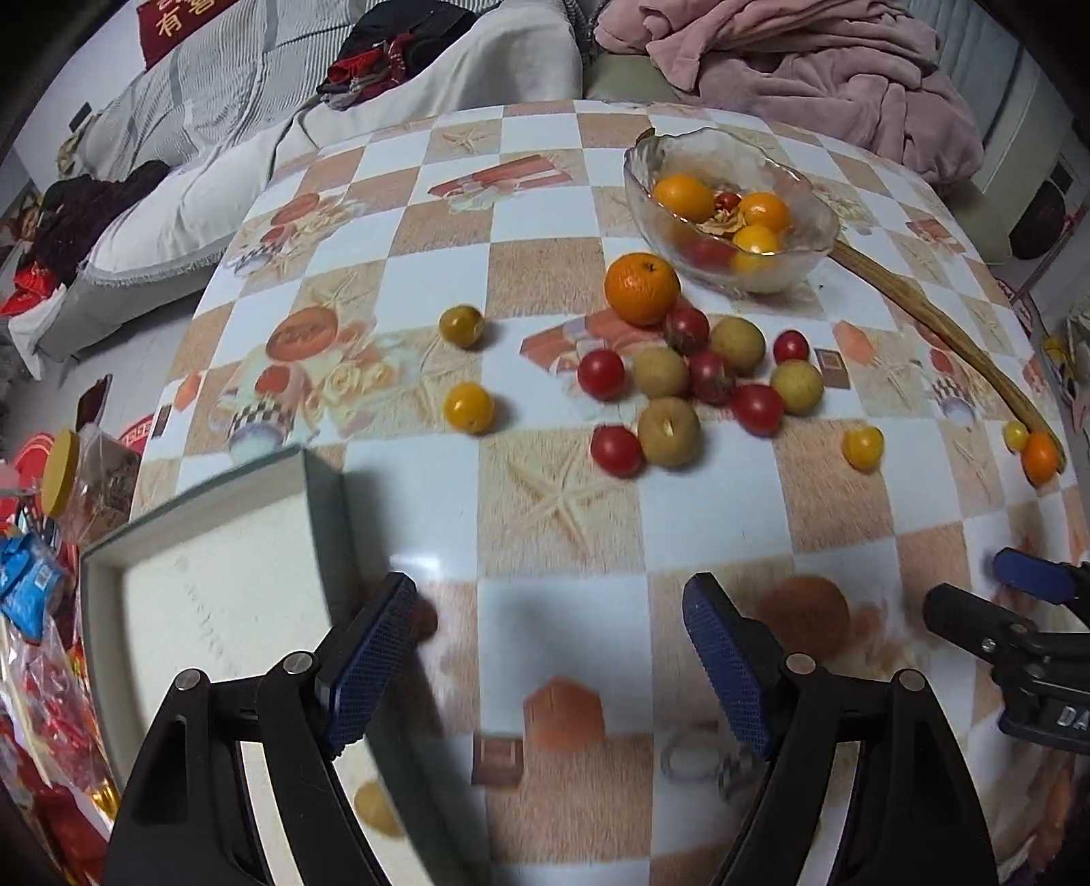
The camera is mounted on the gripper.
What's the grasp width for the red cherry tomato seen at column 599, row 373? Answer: Probably around 0.8 inches.
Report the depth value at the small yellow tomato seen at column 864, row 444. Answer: It's about 6.0 inches away.
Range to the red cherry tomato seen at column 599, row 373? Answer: Maybe 6.7 inches.
